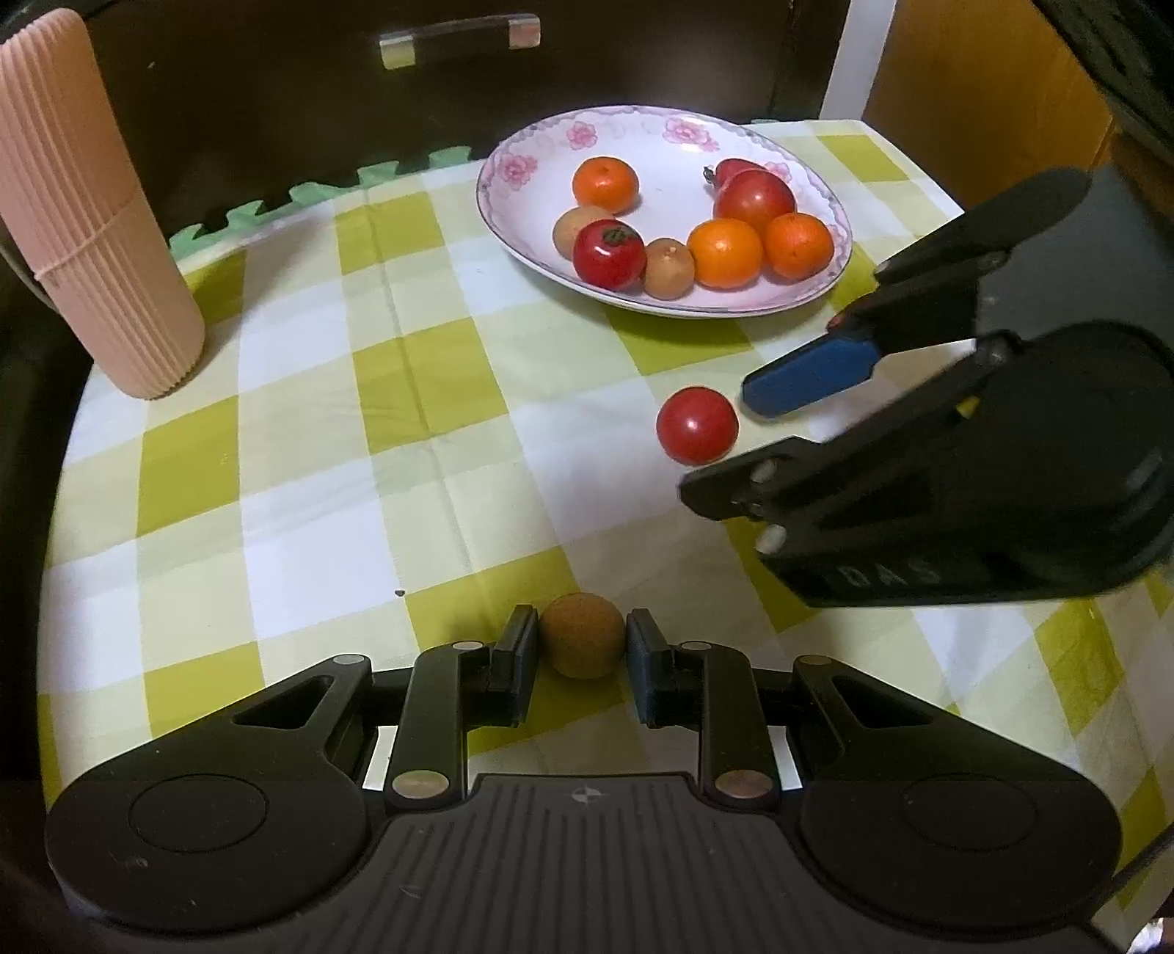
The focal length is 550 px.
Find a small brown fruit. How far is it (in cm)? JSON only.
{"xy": [580, 627], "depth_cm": 14.5}
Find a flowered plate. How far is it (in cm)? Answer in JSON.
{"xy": [523, 183], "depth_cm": 24.9}
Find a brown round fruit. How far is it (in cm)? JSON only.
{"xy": [670, 269], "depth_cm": 21.2}
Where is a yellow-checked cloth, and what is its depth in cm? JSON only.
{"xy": [409, 439], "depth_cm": 19.9}
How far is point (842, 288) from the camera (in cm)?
25.0
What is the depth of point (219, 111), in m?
0.206
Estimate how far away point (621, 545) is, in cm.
18.5
